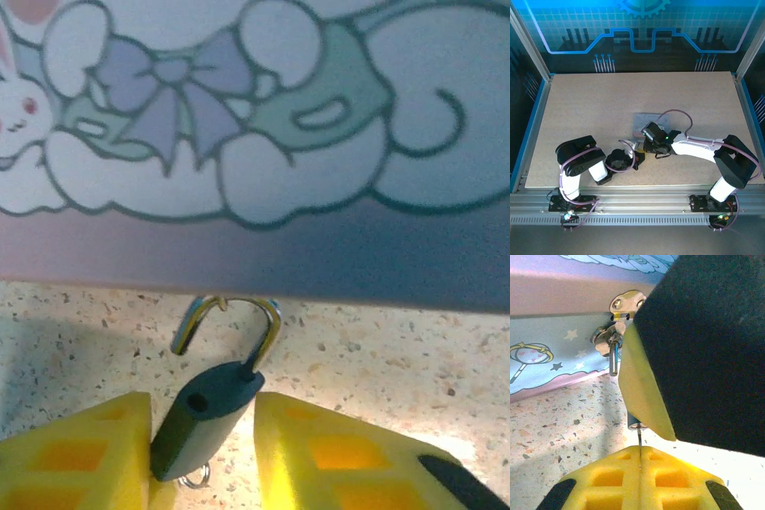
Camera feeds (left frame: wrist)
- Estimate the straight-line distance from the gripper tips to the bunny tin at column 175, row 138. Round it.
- about 7 centimetres
